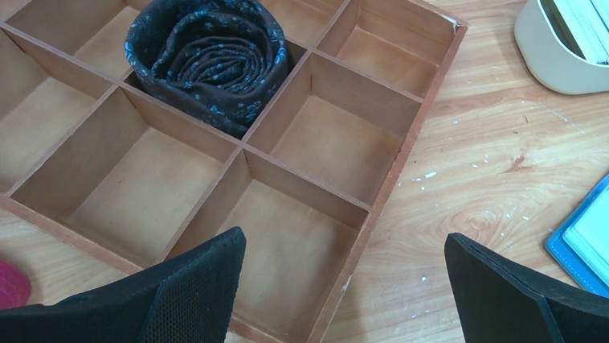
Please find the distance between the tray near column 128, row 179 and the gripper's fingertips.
roughly 16.8 centimetres
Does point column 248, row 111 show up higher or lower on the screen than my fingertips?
higher
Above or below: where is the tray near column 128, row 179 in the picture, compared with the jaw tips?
above
